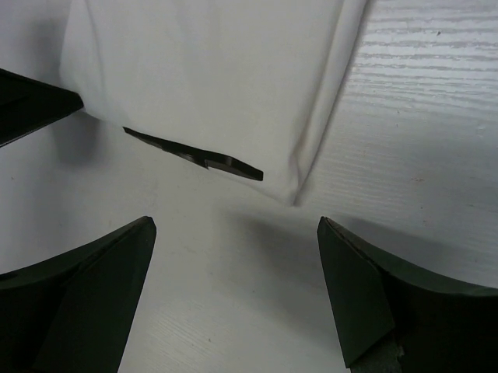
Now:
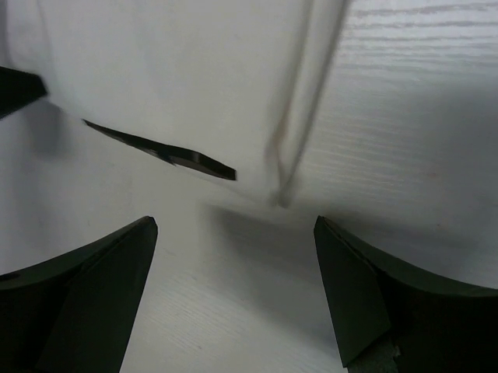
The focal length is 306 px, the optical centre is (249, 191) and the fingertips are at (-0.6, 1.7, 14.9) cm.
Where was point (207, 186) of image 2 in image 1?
[232, 189]
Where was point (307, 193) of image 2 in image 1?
[318, 195]
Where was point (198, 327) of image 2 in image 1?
[209, 320]
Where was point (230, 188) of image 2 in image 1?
[255, 188]
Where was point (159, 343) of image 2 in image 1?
[169, 338]
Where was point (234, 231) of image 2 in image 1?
[256, 231]
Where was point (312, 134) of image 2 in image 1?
[324, 146]
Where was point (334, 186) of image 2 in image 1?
[340, 189]
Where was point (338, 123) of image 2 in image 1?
[346, 138]
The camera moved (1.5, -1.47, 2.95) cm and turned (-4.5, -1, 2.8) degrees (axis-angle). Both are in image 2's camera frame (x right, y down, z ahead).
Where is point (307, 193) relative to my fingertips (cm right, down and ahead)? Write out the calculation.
In image 1: (318, 195)
Lens distortion: small
With the camera's turn undone = (318, 195) rotated by (4.5, 1, -2.8) degrees = (323, 167)
Disparity in y = 167 - 193 = -26 px
Pixels from centre = 167 - 191 = -24 px
Depth = (focal length * move down - pixels from centre * move ahead) / disparity = (306 * (-1.47) - (-24) * 2.95) / (-26) = (-449.82 - (-70.8)) / (-26) = -379.02 / (-26) = 14.6 cm
Right of the camera = (x - centre x) * depth / focal length = (307 - 249) * 14.6 / 306 = 2.8 cm
Down from the camera = (y - centre y) * depth / focal length = (193 - 191) * 14.6 / 306 = 0.1 cm
Offset = (right, down, depth) - fingertips = (2.8, 0.1, 14.6) - (-0.6, 1.7, 14.9) = (3.4, -1.6, -0.3) cm
Between the fingers? maybe
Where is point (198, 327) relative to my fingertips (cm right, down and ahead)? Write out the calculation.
In image 1: (209, 320)
Lens distortion: small
With the camera's turn undone = (209, 320) rotated by (4.5, 1, -2.8) degrees = (221, 294)
Disparity in y = 294 - 327 = -33 px
Pixels from centre = 294 - 191 = 103 px
Depth = (focal length * move down - pixels from centre * move ahead) / disparity = (306 * (-1.47) - 103 * 2.95) / (-33) = (-449.82 - 303.85) / (-33) = -753.67 / (-33) = 22.8 cm
Right of the camera ~ -3.9 cm
Down from the camera ~ 10.3 cm
Offset = (right, down, depth) - fingertips = (-3.9, 10.3, 22.8) - (-0.6, 1.7, 14.9) = (-3.3, 8.6, 7.9) cm
Between the fingers? no
